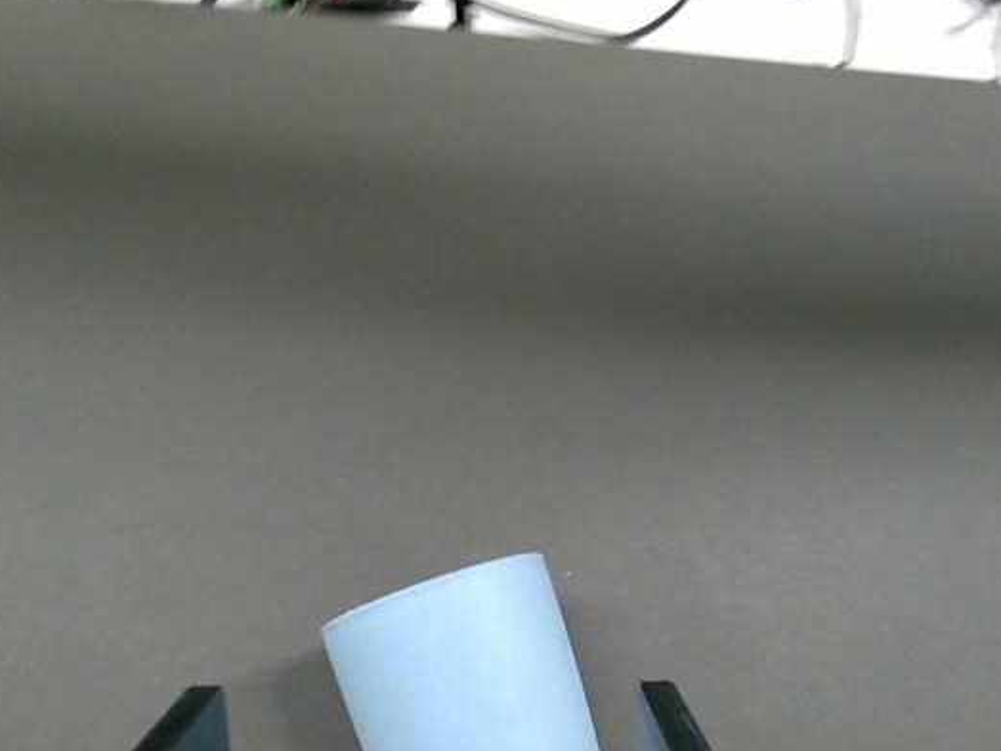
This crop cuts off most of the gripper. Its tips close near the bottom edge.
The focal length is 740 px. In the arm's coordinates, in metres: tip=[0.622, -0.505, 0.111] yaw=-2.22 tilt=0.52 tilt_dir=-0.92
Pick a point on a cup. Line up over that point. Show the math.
Cup: at (476, 734)
Spot straight below the gripper: (421, 743)
Offset right in the picture: about 0.015 m
Offset up in the picture: about 0.002 m
Picture right, in the arm's axes = (cos(yaw), sin(yaw)) = (cos(-2.22), sin(-2.22)) = (-0.605, -0.797)
Picture up, in the arm's axes = (-sin(yaw), cos(yaw)) = (0.797, -0.605)
Move = offset right * picture right + offset up * picture up = 0.015 * (-0.605, -0.797) + 0.002 * (0.797, -0.605) = (-0.007, -0.013) m
Goal = tip + move = (0.622, -0.505) + (-0.007, -0.013) = (0.615, -0.518) m
Length of the move = sqrt((-0.007)^2 + (-0.013)^2) = 0.015 m
Lined up before the move (within 0.02 m)? 0.015 < 0.02, so yes
